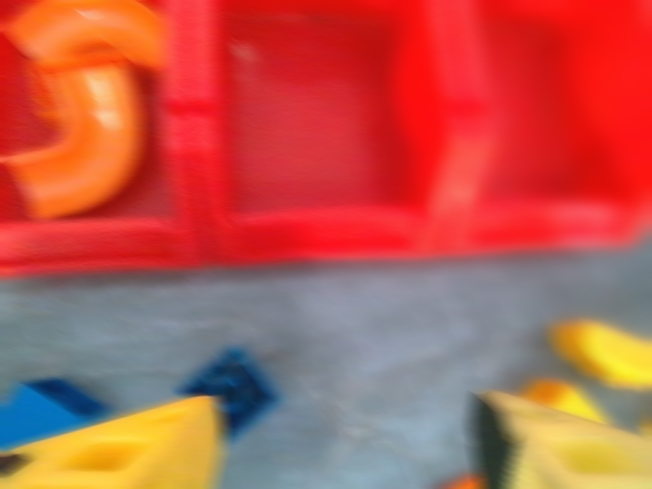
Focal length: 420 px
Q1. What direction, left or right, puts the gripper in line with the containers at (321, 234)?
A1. My answer: left.

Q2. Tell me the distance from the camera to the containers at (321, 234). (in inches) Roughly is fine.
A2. The camera is 8 inches from the containers at (321, 234).

